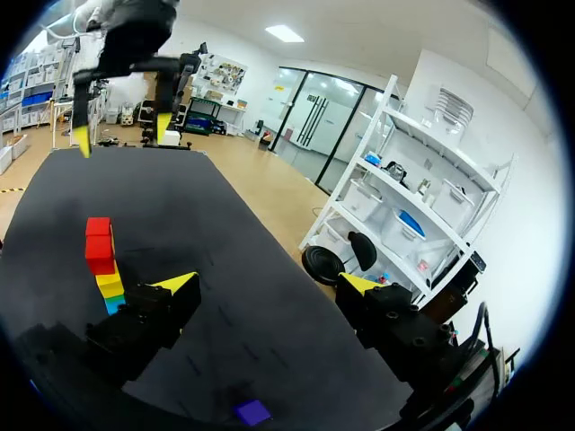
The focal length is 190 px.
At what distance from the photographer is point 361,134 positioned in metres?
2.93

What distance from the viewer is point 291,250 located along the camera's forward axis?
173.9 centimetres

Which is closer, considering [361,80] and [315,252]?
[315,252]

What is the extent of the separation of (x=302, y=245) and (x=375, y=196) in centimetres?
81.8

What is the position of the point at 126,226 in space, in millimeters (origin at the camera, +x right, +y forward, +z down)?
(-291, 291, 37)

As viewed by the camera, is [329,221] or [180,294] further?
[329,221]

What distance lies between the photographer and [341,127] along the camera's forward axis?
320.9cm

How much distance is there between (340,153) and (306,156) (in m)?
0.80

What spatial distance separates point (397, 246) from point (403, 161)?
849 mm

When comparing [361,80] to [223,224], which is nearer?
[223,224]

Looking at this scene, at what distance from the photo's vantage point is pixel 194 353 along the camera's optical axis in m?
0.18

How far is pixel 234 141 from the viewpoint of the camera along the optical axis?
13.238ft

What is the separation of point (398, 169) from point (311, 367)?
1.39m

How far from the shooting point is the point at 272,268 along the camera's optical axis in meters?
0.38

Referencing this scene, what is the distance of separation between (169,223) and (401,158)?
186.0cm

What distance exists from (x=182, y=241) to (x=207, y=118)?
402.1 cm

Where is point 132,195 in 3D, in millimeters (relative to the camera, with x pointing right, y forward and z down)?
(-341, 367, -31)

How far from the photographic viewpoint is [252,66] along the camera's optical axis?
11.569 ft

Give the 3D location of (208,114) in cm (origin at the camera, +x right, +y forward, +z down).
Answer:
(-145.5, 372.7, -211.1)

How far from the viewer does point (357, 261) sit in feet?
3.85

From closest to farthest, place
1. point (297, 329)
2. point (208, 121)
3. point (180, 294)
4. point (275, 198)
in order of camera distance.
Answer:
point (180, 294) < point (297, 329) < point (275, 198) < point (208, 121)

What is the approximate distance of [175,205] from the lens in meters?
0.41

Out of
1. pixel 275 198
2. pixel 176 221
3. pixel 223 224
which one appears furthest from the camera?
pixel 275 198
